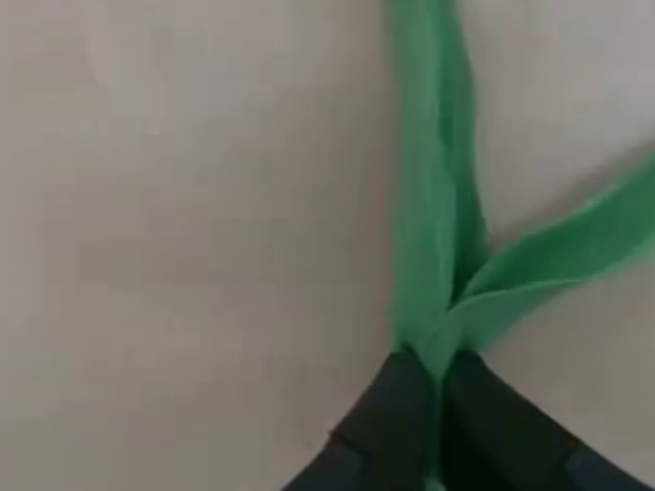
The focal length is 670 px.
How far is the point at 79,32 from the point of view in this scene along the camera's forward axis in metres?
0.104

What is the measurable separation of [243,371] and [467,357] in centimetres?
3.7

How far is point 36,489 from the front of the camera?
0.113 meters

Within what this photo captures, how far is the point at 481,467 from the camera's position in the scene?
7.5 cm

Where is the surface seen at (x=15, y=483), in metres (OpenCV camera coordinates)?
(-0.052, 0.040, 0.113)

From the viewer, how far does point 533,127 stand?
0.105 meters

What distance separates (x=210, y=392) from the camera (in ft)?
0.364

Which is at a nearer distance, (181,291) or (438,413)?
(438,413)

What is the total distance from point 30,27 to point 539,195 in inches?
3.26

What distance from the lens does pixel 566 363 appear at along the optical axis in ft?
0.356

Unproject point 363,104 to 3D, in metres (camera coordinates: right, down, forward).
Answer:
(0.006, -0.022, 0.105)

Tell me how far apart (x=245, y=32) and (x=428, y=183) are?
0.036 m

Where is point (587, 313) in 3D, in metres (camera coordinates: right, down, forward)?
(0.043, 0.011, 0.107)

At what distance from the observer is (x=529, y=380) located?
11.0cm

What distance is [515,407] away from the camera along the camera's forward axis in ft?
0.265

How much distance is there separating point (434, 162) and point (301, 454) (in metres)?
0.053

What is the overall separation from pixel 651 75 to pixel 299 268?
0.065m

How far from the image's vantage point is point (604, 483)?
2.44 inches

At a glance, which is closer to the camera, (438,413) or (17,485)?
(438,413)

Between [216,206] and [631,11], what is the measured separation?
0.238ft
